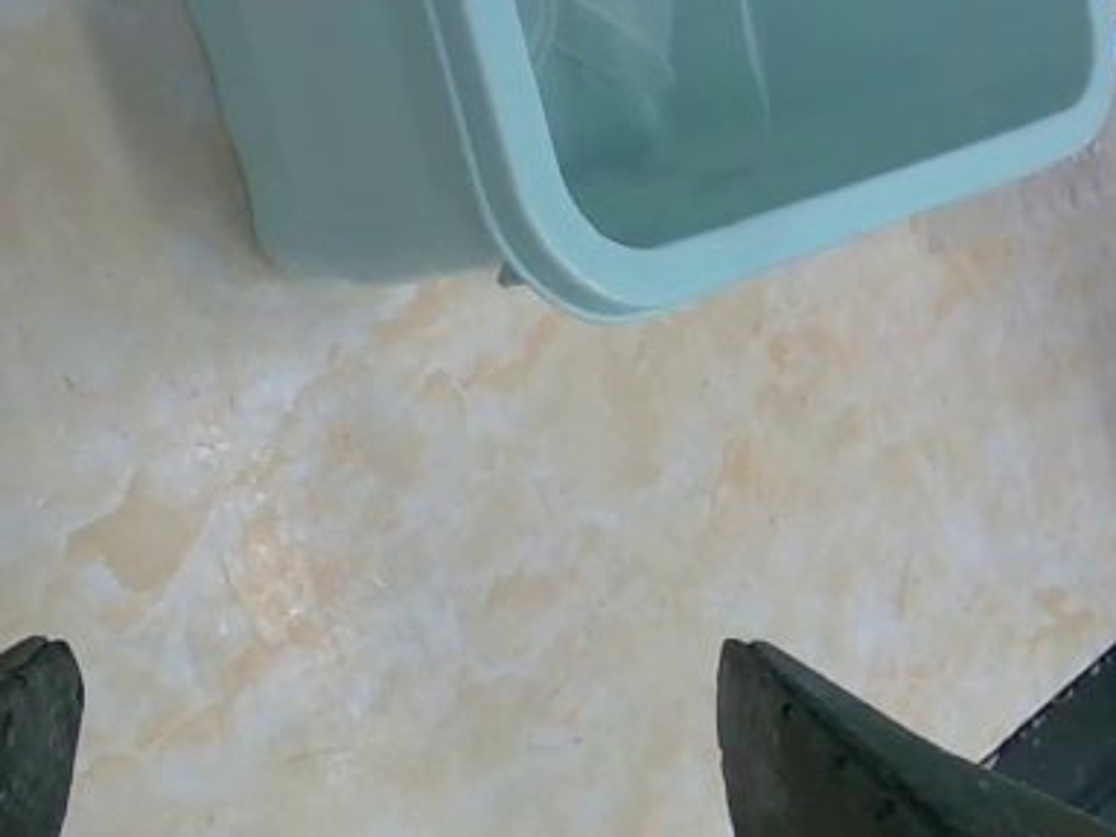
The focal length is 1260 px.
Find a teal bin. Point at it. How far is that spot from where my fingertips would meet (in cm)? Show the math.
Where the fingertips would meet: pixel (393, 677), depth ≈ 14.9 cm
Teal bin: pixel (866, 62), depth ≈ 37.9 cm
Ahead = object depth - fingertip depth = 37.9 - 14.9 = 23.0 cm
Right of the fingertips ≈ 14.3 cm
Down from the fingertips ≈ -15.6 cm
Straight-line distance = sqrt(ahead^2 + right^2 + down^2) = sqrt(23.0^2 + 14.3^2 + (-15.6)^2) = 31.3 cm
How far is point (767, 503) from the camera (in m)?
0.472
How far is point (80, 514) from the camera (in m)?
0.330
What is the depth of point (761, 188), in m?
0.297
